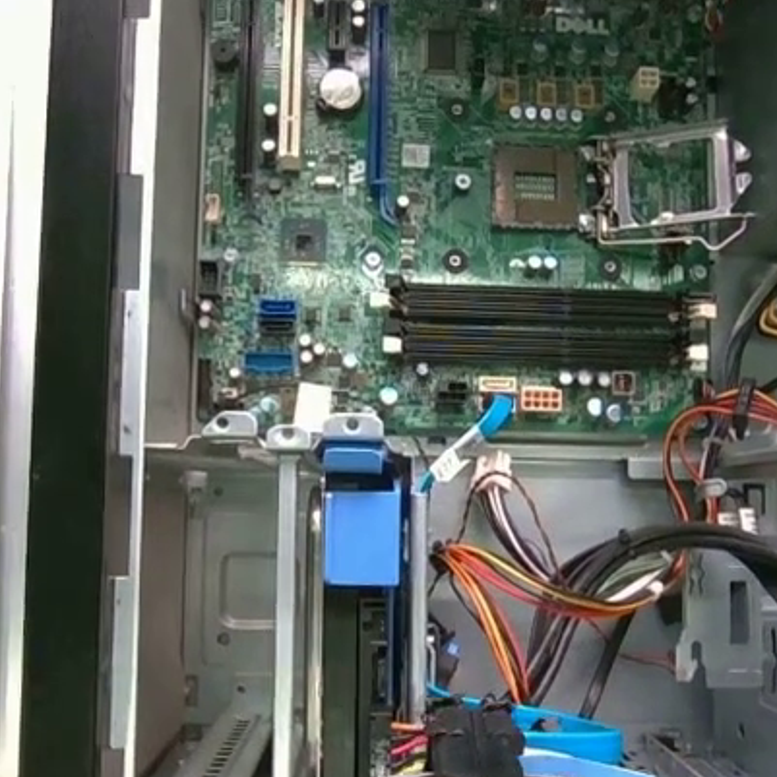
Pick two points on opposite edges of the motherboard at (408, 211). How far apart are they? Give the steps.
Real size ~ 24.2 cm
Opposite edges: (202, 211), (723, 211)
Size in pixels = 723 - 202 = 521 px
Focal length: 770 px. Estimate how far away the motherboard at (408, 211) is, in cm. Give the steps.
Depth = focal length * real size / size in pixels = 770 * 24.2 / 521 = 35.8 cm
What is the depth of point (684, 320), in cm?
35.8
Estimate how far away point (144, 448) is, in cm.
20.7
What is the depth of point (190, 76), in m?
0.35
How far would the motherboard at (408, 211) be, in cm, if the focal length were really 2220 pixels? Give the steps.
Depth = focal length * real size / size in pixels = 2220 * 24.2 / 521 = 103.1 cm
